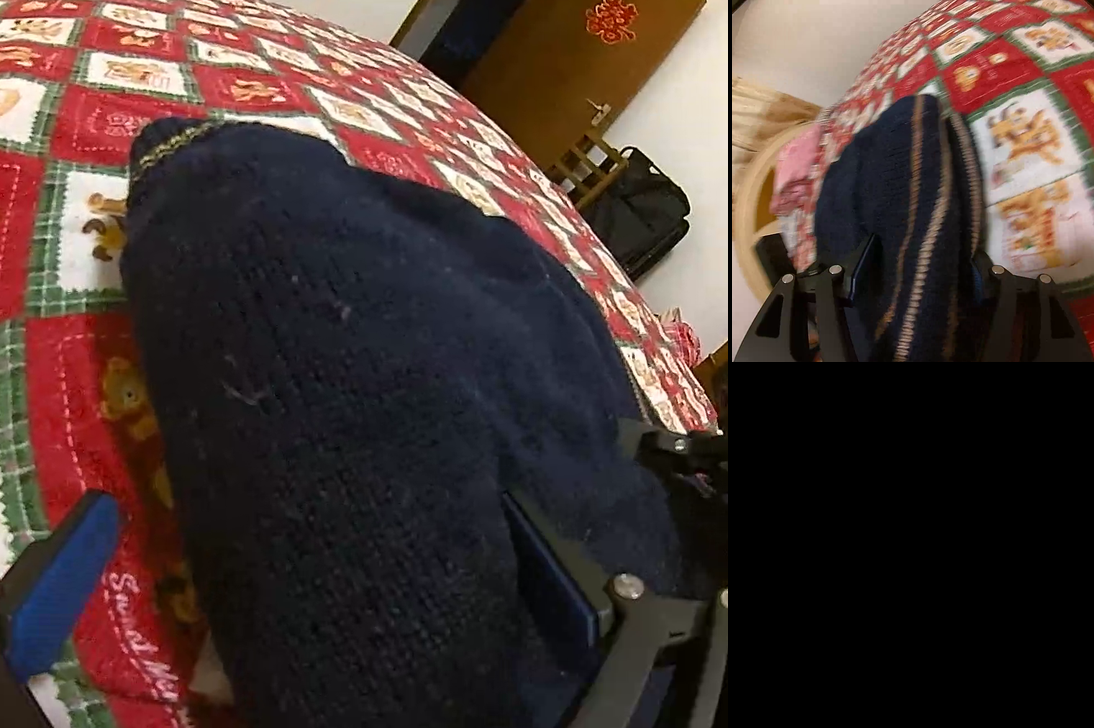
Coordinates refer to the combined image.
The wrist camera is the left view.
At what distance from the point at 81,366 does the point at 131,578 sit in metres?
0.06

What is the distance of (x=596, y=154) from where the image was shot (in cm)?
191.6

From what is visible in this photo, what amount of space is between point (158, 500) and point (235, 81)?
331 millimetres

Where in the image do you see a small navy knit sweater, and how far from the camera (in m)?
(352,381), 0.083 m

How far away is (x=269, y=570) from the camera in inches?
2.82

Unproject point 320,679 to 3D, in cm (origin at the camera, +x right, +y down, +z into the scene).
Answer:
(-0.6, 5.5, 6.3)

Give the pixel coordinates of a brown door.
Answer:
[581, 49]

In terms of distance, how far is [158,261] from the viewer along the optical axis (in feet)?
0.32

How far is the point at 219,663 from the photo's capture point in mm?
85

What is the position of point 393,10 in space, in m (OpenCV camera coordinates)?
(0.220, -1.723, 1.653)

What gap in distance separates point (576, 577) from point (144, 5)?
0.63 m

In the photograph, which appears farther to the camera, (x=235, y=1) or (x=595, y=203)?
(x=595, y=203)

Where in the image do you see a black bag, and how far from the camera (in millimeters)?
[638,208], 1699 millimeters

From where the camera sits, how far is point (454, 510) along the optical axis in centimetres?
8.1

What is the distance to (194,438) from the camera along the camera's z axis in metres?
0.08

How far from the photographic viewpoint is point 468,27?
3.02 meters

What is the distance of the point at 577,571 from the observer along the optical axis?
0.241ft

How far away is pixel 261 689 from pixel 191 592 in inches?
1.53

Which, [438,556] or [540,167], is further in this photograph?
[540,167]

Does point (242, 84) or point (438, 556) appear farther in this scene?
point (242, 84)
